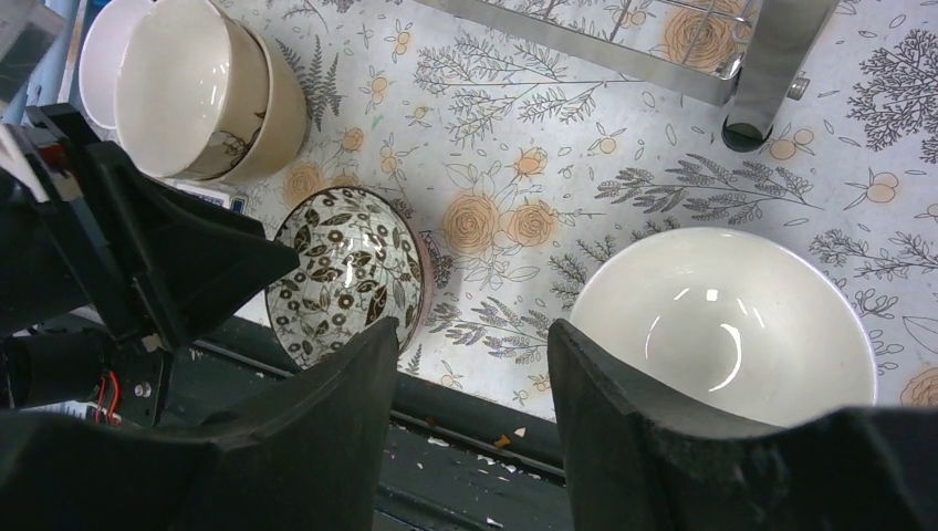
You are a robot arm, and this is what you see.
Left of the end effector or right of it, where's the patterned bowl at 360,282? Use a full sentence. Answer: The side of the gripper that the patterned bowl at 360,282 is on is the left.
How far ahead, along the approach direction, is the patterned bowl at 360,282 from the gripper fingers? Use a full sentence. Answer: To be level with the patterned bowl at 360,282, the gripper must still advance 4.1 inches.
